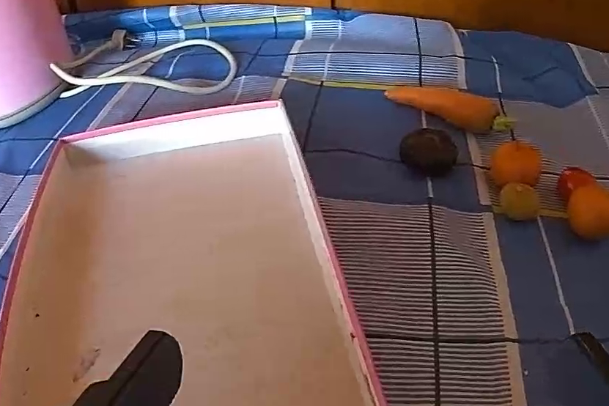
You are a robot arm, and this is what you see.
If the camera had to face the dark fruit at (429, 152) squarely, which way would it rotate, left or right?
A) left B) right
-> B)
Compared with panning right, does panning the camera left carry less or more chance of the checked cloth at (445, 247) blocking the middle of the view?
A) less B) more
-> A)
